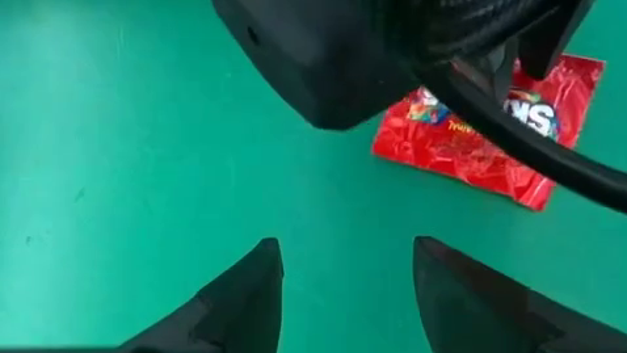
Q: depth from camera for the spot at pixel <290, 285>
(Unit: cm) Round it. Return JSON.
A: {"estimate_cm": 21}
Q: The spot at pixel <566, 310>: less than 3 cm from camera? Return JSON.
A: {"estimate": false}
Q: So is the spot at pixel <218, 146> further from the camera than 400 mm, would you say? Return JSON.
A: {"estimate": false}
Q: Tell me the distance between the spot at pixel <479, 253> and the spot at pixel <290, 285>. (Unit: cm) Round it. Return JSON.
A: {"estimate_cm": 9}
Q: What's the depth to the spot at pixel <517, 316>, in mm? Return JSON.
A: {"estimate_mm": 65}
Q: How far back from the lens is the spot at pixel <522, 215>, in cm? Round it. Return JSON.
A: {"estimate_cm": 19}
